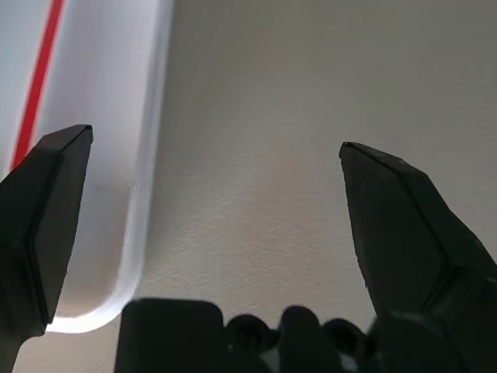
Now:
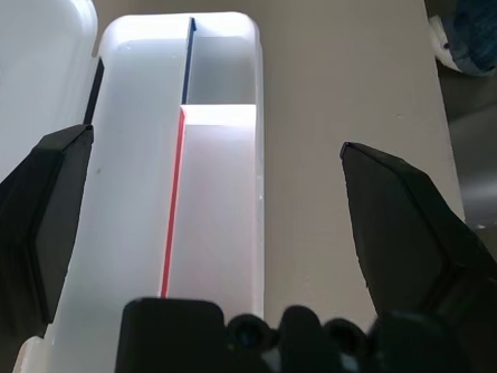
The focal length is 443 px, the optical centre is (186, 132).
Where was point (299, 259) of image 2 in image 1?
hidden
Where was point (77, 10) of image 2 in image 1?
out of view
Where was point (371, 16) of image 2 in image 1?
out of view
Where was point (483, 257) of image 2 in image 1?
on the gripper
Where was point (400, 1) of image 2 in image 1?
out of view
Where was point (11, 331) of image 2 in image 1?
on the gripper
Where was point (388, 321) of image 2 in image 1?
on the gripper
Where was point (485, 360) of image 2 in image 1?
on the gripper
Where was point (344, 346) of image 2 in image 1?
on the gripper
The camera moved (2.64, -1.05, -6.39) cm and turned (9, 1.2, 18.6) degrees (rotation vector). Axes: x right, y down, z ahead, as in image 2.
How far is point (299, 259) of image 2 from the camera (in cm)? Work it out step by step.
Match in image 1: hidden, so can't triangulate
Estimated depth ≈ 18.3 cm
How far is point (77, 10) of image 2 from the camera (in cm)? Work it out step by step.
Match in image 1: out of view, so can't triangulate
Estimated depth ≈ 23.7 cm
